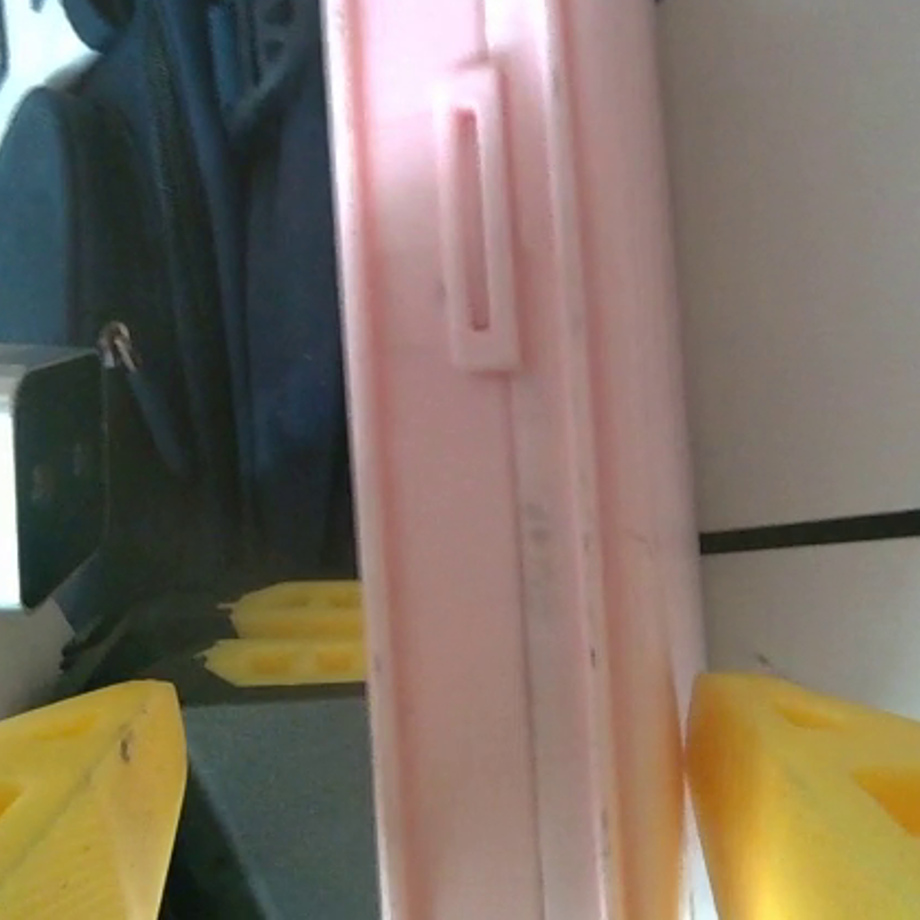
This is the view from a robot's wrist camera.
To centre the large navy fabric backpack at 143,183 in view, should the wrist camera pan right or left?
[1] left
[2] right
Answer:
1
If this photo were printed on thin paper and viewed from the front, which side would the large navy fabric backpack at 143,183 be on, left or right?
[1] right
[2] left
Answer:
2
